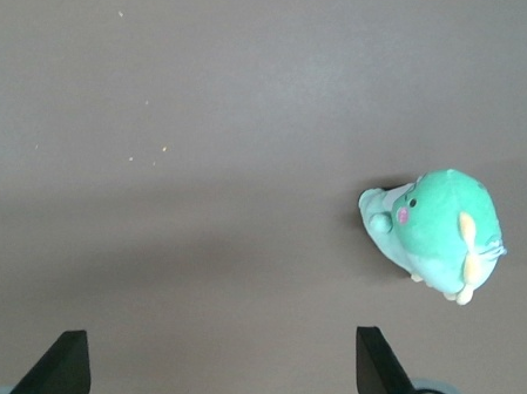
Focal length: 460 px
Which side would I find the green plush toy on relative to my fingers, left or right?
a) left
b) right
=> b
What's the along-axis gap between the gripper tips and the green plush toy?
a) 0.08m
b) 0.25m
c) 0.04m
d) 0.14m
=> b
